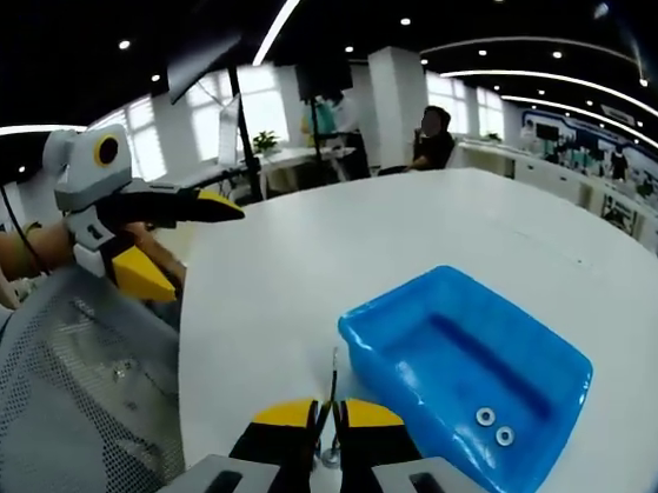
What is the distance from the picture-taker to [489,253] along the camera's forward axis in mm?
326

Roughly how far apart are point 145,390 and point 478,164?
143.69 inches

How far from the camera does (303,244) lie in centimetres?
41.5

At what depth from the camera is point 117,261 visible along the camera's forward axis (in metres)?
0.11

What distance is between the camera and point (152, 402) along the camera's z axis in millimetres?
152

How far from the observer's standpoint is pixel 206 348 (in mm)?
220

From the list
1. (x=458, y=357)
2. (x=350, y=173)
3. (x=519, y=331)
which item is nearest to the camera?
(x=519, y=331)

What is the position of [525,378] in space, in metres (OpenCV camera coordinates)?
(0.162, 0.100, 0.133)

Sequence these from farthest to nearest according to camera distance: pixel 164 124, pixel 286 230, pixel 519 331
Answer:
pixel 164 124 > pixel 286 230 > pixel 519 331

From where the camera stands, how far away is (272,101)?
3.69m

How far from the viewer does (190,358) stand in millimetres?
209

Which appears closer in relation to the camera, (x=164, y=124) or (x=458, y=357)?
(x=458, y=357)

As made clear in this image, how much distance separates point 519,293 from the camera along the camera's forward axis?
0.24m

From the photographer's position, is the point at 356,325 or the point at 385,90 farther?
the point at 385,90

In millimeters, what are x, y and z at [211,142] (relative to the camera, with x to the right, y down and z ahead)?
(-1898, -1762, 3524)

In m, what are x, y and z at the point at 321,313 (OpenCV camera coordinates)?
(-0.007, 0.071, 0.256)

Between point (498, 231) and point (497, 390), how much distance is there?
0.35 meters

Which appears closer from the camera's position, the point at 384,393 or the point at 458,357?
the point at 384,393

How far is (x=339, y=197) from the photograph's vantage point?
650 millimetres

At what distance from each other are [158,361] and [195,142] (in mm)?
4223

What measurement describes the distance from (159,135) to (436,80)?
5.39 m

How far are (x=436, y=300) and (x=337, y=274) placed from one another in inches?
5.46

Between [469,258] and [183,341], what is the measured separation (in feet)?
1.28
